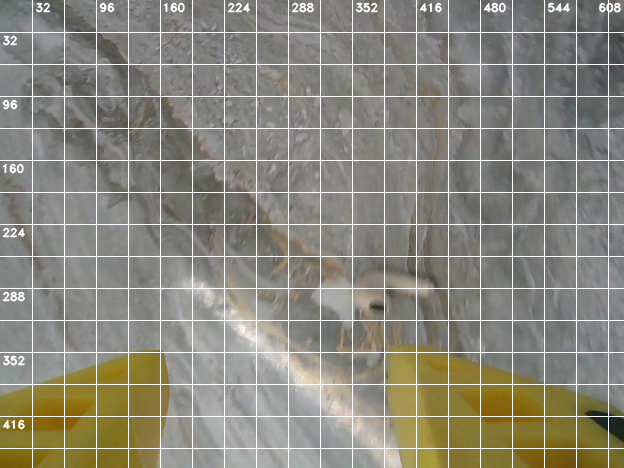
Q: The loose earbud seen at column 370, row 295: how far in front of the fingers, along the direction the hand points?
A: 6.7cm
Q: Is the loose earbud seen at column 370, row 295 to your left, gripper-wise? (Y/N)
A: N
